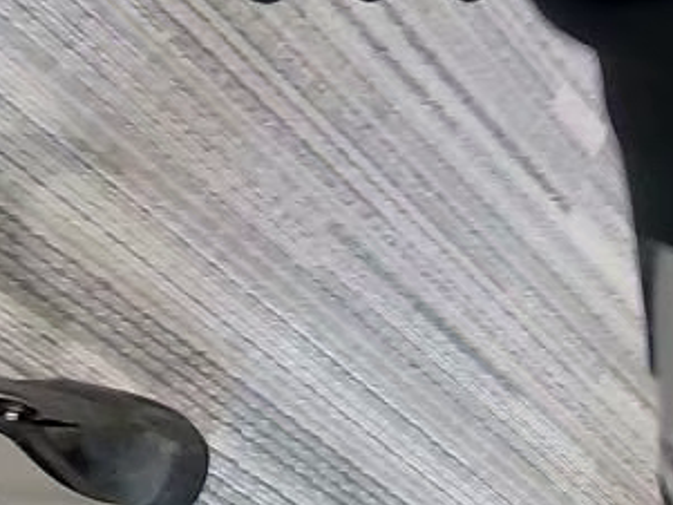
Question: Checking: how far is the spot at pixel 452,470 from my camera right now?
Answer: 0.570 meters.

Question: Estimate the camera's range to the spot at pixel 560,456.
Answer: 0.629 meters.

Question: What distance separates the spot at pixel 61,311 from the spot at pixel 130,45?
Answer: 0.178 meters.

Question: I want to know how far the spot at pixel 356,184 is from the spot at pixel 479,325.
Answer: 0.164 meters.

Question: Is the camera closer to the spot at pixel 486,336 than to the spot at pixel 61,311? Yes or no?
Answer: No.

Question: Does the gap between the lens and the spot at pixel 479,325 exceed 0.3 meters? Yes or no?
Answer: Yes.

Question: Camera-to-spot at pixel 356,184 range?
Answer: 0.538 meters.

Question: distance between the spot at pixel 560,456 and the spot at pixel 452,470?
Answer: 0.121 meters.

